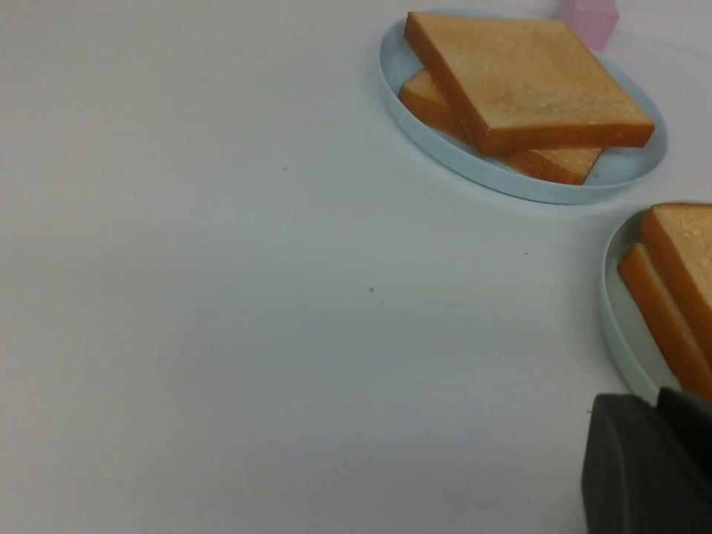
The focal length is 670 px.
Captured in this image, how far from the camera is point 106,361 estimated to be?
0.239 m

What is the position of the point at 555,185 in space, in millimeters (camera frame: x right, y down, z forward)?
(104, -42, 345)

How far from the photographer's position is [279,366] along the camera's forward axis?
25.2 cm

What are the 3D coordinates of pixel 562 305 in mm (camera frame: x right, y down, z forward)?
(96, 18, 306)

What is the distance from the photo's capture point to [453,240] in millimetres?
321

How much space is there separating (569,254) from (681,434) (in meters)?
0.246

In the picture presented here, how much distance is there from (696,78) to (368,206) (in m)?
0.341

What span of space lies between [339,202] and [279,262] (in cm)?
5.2

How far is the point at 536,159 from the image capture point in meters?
0.355

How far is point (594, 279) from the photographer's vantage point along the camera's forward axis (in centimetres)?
32.5

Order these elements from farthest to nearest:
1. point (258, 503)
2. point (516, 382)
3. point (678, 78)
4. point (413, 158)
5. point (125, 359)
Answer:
1. point (678, 78)
2. point (413, 158)
3. point (516, 382)
4. point (125, 359)
5. point (258, 503)

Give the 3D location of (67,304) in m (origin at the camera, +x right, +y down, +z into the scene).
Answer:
(-0.105, 0.014, 0.251)

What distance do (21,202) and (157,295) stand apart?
0.235 ft

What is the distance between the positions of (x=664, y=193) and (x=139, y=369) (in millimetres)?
310

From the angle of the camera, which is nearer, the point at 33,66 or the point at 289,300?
the point at 289,300

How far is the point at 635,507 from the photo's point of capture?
8.6 cm

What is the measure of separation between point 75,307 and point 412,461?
135mm

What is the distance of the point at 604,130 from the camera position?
363 mm

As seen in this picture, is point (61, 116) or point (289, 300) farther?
point (61, 116)

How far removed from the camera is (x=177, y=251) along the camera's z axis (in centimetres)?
28.0

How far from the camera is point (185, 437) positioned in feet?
0.740

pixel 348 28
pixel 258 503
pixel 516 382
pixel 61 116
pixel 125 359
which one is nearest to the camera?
pixel 258 503

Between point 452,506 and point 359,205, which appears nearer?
point 452,506
